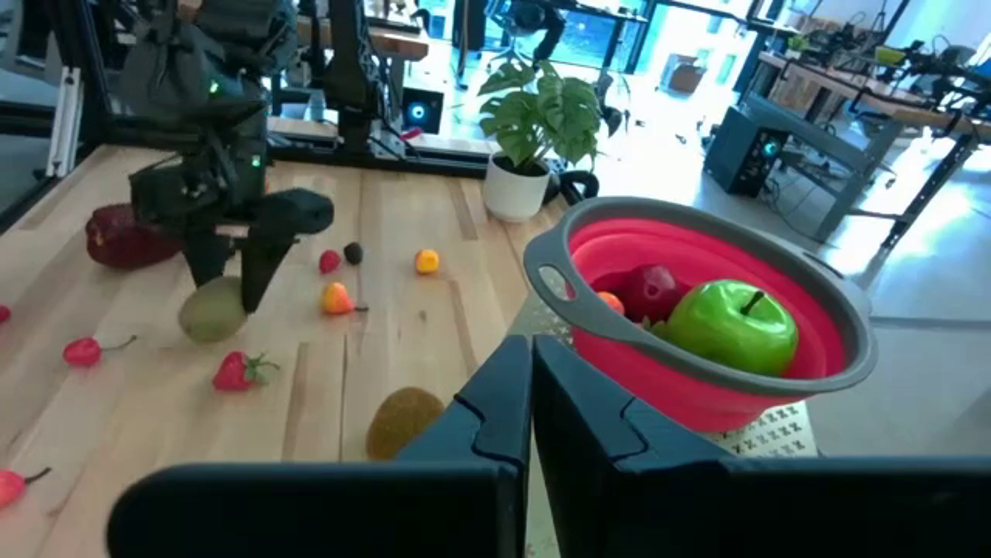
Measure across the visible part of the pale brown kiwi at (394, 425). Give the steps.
Physical size: about 6.5 cm
Edge pixels: (368, 452), (427, 393)
Apparent size = sqrt((427 - 368)^2 + (452 - 393)^2) = 83 px
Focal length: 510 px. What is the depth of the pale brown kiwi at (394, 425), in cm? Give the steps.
Depth = focal length * physical size / apparent size = 510 * 6.5 / 83 = 39.9 cm
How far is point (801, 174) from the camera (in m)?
3.530
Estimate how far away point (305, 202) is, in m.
0.425
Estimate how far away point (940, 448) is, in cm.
179.7
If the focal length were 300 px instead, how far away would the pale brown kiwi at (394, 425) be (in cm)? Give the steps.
Depth = focal length * physical size / apparent size = 300 * 6.5 / 83 = 23.5 cm
